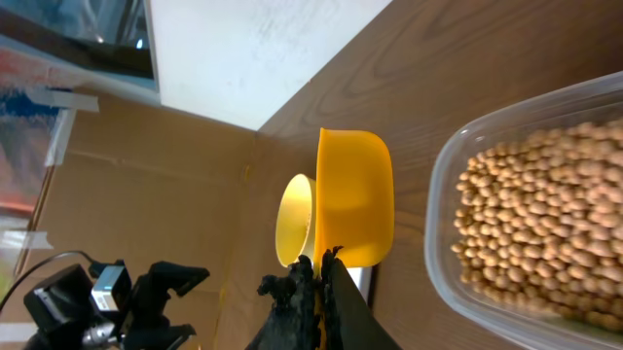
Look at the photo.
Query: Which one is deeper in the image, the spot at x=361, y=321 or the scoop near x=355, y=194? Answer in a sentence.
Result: Of the pair the scoop near x=355, y=194 and the spot at x=361, y=321, the one farther out is the scoop near x=355, y=194.
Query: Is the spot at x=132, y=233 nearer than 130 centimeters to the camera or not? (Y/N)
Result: Y
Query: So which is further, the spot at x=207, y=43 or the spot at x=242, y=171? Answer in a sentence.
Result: From the camera's viewpoint, the farther of the spot at x=207, y=43 and the spot at x=242, y=171 is the spot at x=242, y=171.
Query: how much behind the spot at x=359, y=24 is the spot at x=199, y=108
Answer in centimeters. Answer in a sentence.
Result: Along the optical axis, the spot at x=199, y=108 is offset behind the spot at x=359, y=24 by 54.8 centimeters.
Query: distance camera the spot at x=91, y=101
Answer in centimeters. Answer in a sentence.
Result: The spot at x=91, y=101 has a depth from the camera of 102.8 centimeters.
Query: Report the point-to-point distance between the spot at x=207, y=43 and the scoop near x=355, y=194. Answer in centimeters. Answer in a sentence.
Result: A string stretched from the spot at x=207, y=43 to the scoop near x=355, y=194 would measure 66.8 centimeters.
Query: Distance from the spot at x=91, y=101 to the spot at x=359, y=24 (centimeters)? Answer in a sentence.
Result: The straight-line distance between the spot at x=359, y=24 and the spot at x=91, y=101 is 94.1 centimeters.
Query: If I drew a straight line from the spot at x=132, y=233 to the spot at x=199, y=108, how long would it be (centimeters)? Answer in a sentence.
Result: The segment joining the spot at x=132, y=233 and the spot at x=199, y=108 has a length of 46.8 centimeters.
